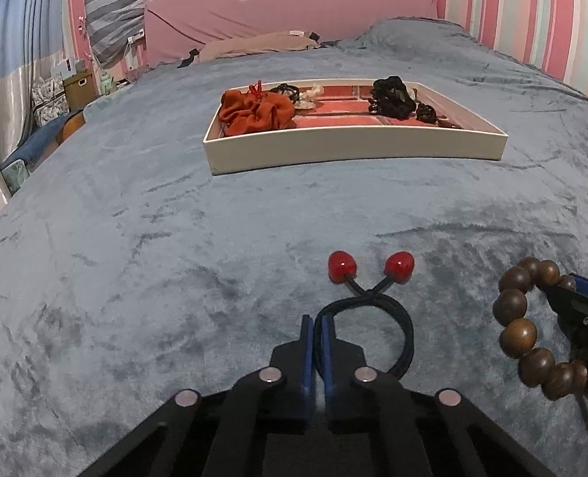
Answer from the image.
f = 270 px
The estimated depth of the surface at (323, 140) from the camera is 22.6 cm.
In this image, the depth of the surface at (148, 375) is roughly 10.7 cm.
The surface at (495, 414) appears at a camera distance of 7.6 cm.
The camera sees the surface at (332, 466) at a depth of 7.6 cm.
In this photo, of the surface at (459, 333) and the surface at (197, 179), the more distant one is the surface at (197, 179).
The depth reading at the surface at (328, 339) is 9.7 cm.
